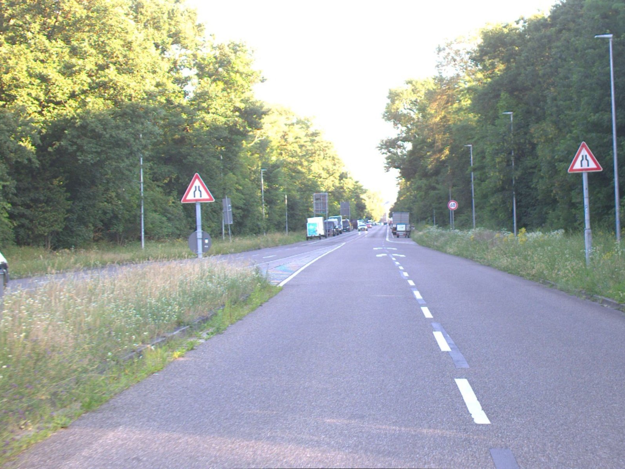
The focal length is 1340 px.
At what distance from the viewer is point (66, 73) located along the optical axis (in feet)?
233

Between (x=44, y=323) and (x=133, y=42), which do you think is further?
(x=133, y=42)

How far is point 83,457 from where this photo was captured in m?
8.83

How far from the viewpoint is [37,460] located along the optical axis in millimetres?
8741

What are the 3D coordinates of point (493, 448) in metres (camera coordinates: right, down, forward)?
(1.28, 1.50, 9.40)

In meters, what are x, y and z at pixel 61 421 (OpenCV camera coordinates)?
(-1.86, 1.37, 9.93)

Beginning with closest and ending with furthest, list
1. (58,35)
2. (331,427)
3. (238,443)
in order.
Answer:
(238,443)
(331,427)
(58,35)

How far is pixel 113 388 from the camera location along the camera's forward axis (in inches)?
437

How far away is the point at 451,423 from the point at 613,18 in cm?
4712

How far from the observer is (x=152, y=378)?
13.3 metres

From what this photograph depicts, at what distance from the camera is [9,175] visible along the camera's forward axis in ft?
223

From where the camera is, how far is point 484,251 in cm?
5736

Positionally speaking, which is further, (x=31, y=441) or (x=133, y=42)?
(x=133, y=42)

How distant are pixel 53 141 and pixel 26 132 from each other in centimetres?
143

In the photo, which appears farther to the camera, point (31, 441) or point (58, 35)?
point (58, 35)

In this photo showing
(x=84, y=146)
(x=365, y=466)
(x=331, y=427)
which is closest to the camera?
(x=365, y=466)

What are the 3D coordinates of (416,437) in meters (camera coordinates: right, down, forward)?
(0.76, 1.47, 9.76)

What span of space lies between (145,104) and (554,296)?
48.9 meters

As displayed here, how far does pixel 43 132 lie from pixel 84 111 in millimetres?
4849

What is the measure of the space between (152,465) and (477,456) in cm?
215

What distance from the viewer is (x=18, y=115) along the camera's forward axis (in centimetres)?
6910

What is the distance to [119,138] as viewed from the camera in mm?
73900

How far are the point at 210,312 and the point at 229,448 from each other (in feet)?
38.7
